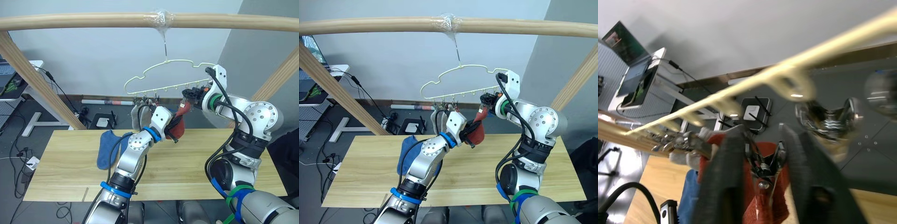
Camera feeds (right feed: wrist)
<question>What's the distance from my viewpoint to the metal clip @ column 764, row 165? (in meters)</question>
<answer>0.098 m.</answer>
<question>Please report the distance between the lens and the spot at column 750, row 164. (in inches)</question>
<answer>3.9 in.</answer>
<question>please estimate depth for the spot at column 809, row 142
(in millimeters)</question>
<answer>80 mm.</answer>
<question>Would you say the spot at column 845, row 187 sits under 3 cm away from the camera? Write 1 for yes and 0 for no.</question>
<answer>0</answer>
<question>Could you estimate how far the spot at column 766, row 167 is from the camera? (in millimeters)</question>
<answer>97 mm.</answer>
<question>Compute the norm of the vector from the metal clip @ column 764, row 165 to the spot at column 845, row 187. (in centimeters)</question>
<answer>4.3 cm.</answer>
